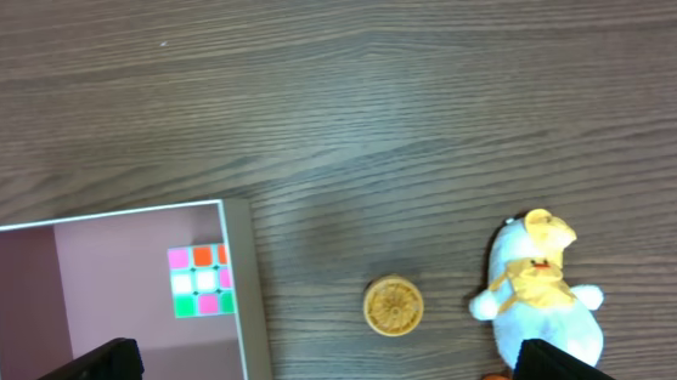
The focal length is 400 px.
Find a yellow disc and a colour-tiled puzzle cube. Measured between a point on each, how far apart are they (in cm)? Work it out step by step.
Yellow disc: pixel (393, 307), depth ≈ 33.6 cm
Colour-tiled puzzle cube: pixel (198, 262), depth ≈ 30.8 cm
Offset in the image plane ≈ 16.2 cm
Depth offset = 33.6 - 30.8 = 2.8 cm
Straight-line distance = sqrt(offset in the image plane^2 + depth offset^2) = sqrt(16.2^2 + 2.8^2) = 16.4 cm
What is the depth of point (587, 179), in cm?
34.8
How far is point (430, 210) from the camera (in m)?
0.35
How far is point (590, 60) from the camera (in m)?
0.34
